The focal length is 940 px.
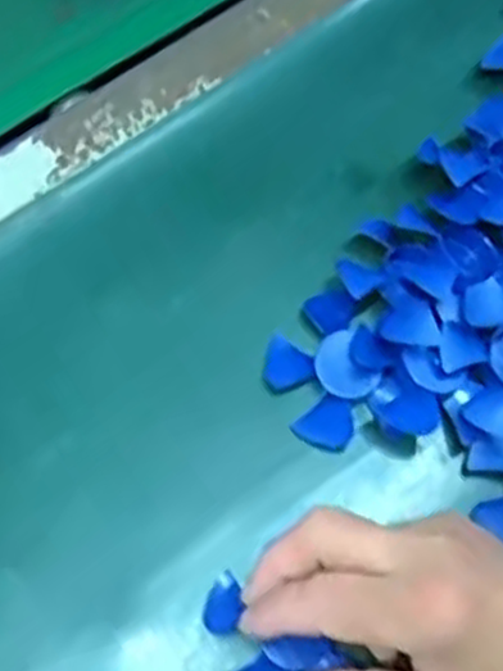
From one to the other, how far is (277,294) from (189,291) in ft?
0.139

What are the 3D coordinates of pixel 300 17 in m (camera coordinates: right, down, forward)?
(0.027, -0.175, 0.508)

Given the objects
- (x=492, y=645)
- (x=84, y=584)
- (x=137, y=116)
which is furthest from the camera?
(x=137, y=116)

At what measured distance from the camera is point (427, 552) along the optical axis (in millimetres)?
348

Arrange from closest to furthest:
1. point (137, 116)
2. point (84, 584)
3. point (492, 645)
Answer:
point (492, 645), point (84, 584), point (137, 116)

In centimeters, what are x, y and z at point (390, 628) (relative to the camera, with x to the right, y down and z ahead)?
(5.0, 10.4, 34.4)

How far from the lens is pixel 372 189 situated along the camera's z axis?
0.476 m

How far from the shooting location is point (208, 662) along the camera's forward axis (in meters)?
0.393

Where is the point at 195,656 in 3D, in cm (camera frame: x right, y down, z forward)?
(-2.2, 13.0, 39.4)

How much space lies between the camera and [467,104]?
48.6 centimetres

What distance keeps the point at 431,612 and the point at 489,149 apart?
221 millimetres

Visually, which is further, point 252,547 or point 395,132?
point 395,132

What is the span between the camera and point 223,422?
431 mm

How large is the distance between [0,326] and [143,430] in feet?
0.264

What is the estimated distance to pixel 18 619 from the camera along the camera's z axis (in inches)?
15.75

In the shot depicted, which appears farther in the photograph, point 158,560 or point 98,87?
point 98,87

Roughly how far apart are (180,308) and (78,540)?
0.114 m

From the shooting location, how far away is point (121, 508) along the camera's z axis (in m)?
0.419

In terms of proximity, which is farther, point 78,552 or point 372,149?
point 372,149

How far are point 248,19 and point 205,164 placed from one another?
0.095m

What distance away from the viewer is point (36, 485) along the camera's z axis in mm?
418

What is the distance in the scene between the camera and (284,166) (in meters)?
0.481

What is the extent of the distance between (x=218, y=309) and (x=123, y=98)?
0.127m
